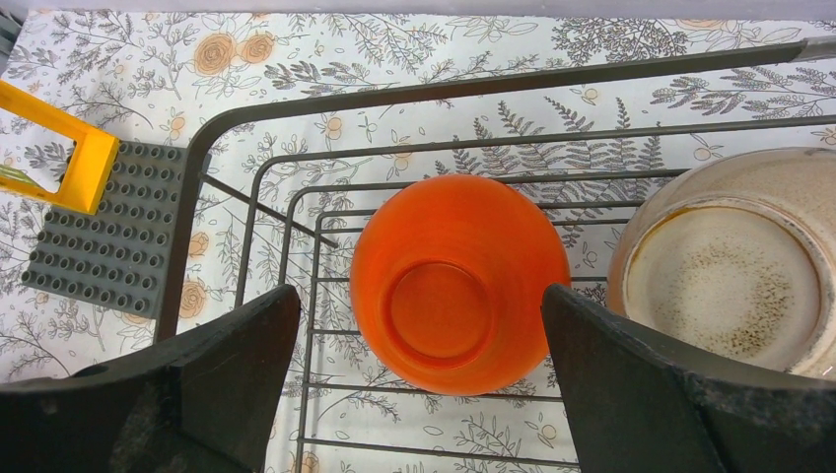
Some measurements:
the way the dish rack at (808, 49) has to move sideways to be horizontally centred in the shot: left.
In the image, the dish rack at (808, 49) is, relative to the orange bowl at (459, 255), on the right.
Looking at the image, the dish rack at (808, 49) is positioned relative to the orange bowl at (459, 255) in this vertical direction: up.
